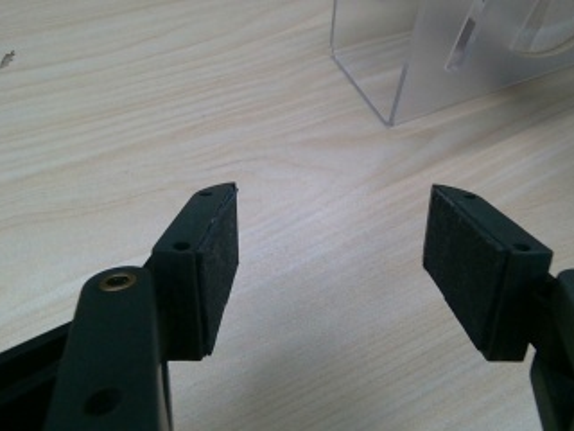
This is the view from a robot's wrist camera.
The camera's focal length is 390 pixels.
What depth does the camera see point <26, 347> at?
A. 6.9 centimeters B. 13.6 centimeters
A.
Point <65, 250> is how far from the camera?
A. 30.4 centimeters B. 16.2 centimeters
B.
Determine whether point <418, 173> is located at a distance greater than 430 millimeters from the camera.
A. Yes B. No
B.
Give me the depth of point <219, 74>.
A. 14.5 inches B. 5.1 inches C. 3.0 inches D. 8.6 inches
D.
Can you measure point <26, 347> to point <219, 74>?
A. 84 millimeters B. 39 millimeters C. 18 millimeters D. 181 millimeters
D.
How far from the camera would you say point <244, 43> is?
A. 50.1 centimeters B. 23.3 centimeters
B.
